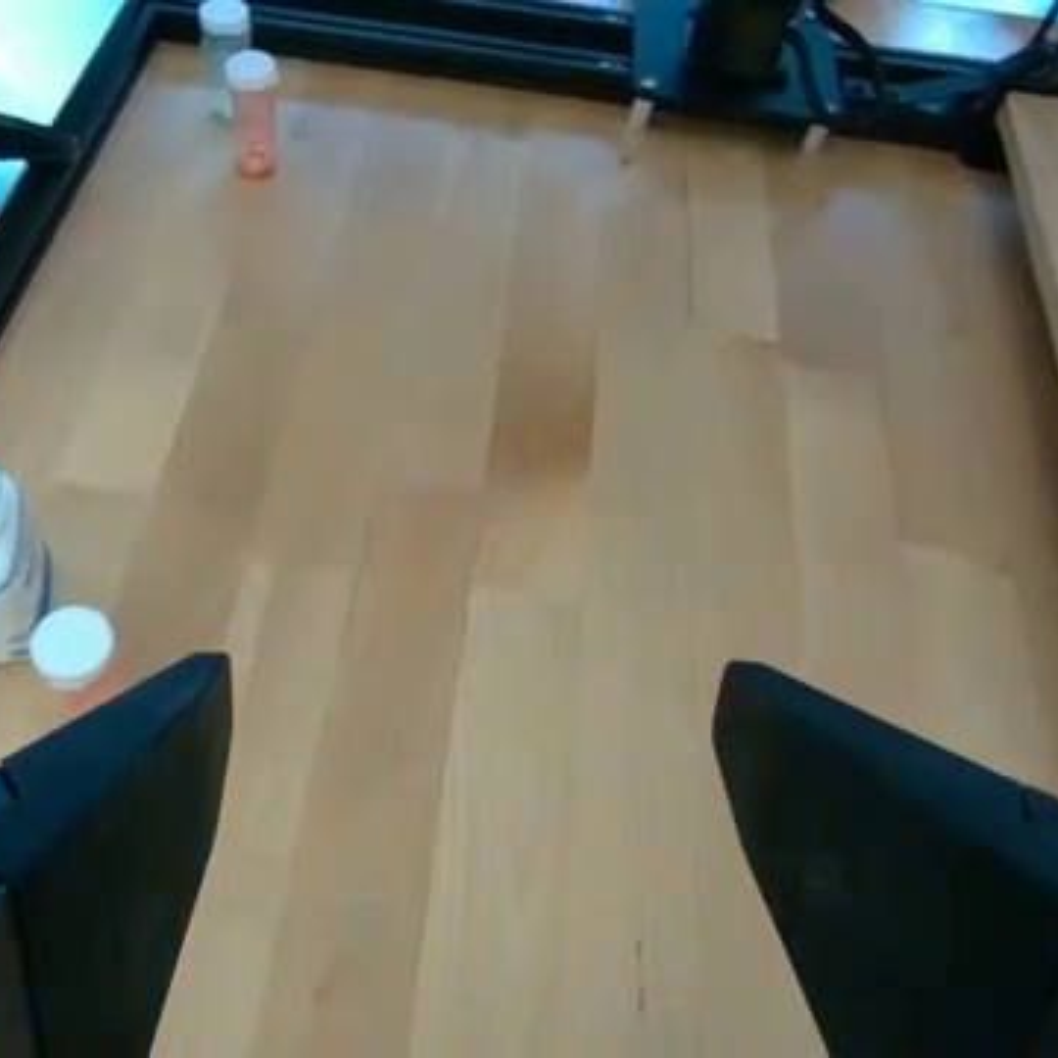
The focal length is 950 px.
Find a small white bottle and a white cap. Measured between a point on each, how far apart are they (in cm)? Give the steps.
Small white bottle: at (221, 48), depth ≈ 52.0 cm
White cap: at (72, 642), depth ≈ 30.9 cm
Difference in the image plane ≈ 30.3 cm
Depth difference = 52.0 − 30.9 = 21.1 cm
Distance = √(difference in the image plane² + depth difference²) = √(30.3² + 21.1²) = 36.9 cm
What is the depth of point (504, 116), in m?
0.582
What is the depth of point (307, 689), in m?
0.371
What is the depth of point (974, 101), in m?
0.563
